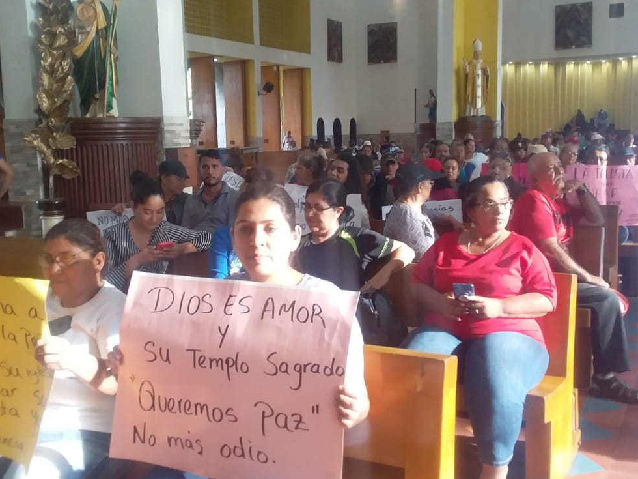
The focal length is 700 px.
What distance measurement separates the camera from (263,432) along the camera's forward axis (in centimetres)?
163

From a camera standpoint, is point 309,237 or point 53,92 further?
point 53,92

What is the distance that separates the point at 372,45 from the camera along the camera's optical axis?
2269cm

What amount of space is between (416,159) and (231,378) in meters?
9.19

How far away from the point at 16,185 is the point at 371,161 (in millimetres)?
3516

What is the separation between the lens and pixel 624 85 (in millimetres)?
21566

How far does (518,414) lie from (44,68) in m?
5.54

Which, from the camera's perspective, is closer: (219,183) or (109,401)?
(109,401)

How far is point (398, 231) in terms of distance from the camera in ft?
13.1

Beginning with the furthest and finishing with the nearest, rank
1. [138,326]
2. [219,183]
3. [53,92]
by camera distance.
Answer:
[53,92]
[219,183]
[138,326]

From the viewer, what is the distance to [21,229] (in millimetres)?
6871

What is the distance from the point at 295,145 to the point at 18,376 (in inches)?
717

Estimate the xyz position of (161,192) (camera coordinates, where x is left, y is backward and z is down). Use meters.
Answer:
(0.84, -3.70, -0.25)

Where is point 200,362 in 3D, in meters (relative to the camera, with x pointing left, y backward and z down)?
(0.28, -1.67, 0.29)

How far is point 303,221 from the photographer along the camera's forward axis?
4.38m

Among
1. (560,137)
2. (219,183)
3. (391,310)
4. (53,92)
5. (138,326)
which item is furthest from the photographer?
(560,137)

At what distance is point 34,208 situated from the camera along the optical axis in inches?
267

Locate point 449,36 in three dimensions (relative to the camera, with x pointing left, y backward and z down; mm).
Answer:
(-2601, -14034, -4043)

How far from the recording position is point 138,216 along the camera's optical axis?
3.68m

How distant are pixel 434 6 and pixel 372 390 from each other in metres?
13.1

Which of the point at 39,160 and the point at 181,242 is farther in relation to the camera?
the point at 39,160

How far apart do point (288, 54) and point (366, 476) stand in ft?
60.2

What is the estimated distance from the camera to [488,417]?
2.61m
